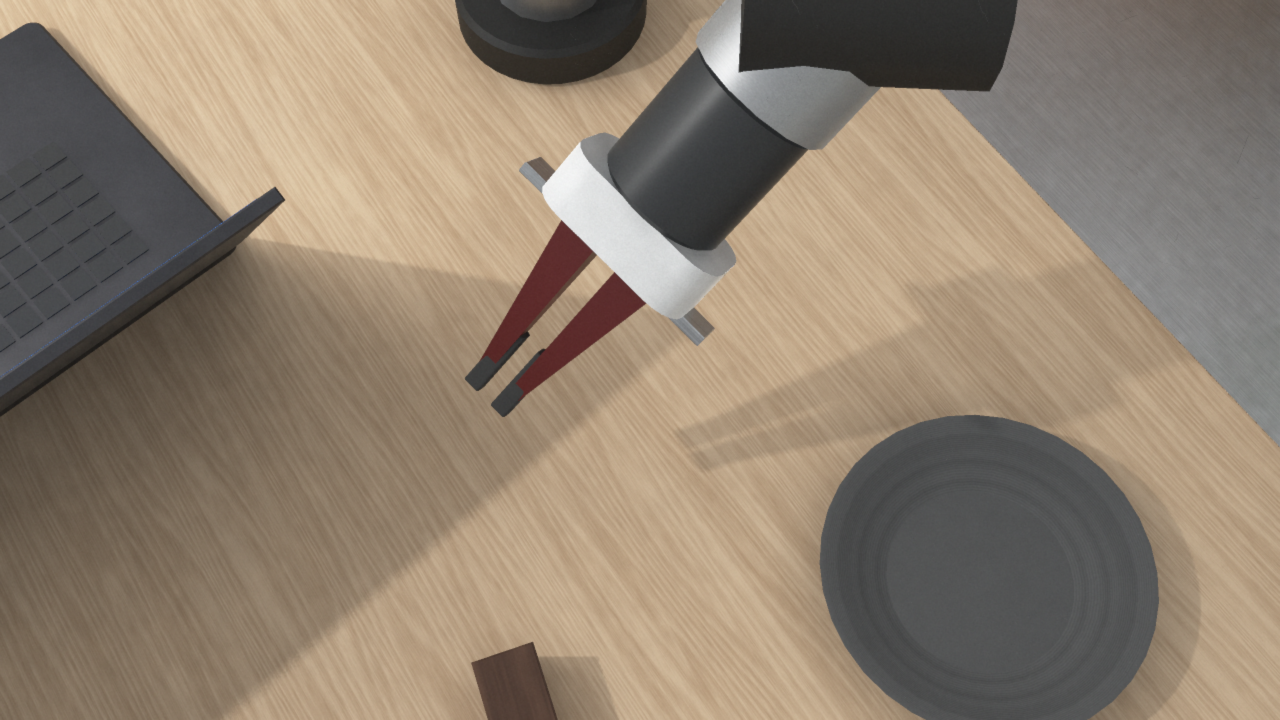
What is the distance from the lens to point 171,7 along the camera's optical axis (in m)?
0.948

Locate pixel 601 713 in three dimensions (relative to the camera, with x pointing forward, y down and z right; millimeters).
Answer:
(729, 190, -21)

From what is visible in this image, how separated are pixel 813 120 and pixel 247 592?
415mm

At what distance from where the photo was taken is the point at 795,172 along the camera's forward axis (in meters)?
0.885

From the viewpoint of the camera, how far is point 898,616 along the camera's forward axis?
74.9cm

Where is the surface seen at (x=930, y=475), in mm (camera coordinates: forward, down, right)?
(780, 66, 167)

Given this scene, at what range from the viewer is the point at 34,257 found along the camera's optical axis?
0.844m

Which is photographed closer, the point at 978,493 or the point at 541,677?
the point at 541,677

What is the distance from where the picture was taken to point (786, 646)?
2.446 ft

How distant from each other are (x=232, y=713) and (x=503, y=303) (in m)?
0.285

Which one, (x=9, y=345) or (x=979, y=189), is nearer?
(x=9, y=345)

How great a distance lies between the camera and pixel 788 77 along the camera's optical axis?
57.0 cm

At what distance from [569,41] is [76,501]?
1.367ft

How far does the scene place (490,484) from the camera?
788 mm

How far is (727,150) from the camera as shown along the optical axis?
0.592 m

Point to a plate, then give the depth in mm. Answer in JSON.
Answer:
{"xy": [988, 573], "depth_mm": 760}

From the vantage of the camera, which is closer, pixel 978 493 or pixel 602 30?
pixel 978 493
